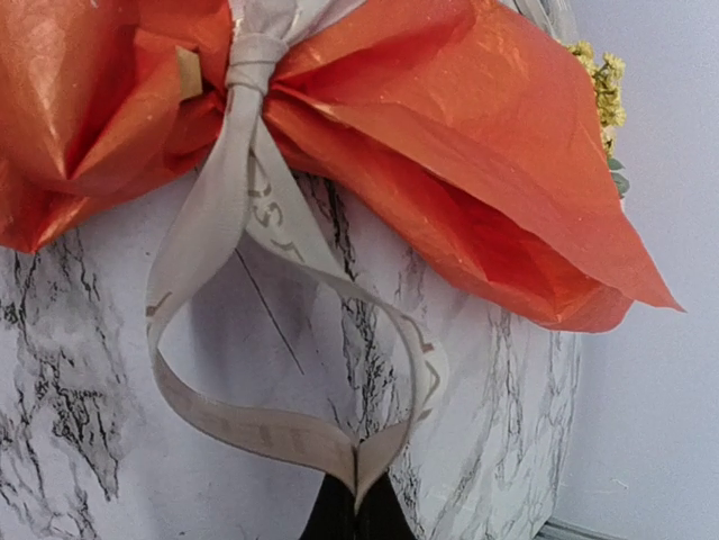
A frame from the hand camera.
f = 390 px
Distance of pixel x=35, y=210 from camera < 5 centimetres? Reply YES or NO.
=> NO
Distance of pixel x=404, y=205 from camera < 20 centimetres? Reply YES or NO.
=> YES
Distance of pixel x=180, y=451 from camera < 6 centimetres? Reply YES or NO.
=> NO
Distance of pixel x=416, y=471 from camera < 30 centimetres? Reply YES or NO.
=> YES
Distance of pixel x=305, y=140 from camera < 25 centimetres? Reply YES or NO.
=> YES
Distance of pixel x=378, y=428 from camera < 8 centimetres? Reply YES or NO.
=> NO
